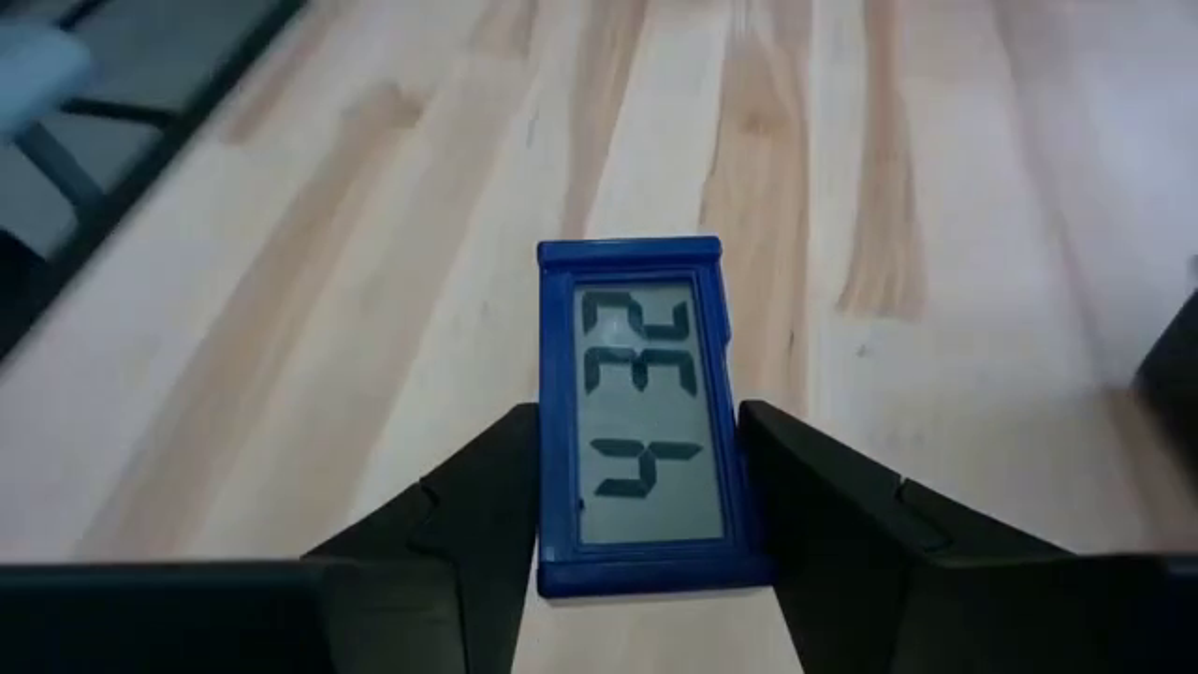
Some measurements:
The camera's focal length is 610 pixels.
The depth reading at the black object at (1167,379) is 18.8 centimetres.
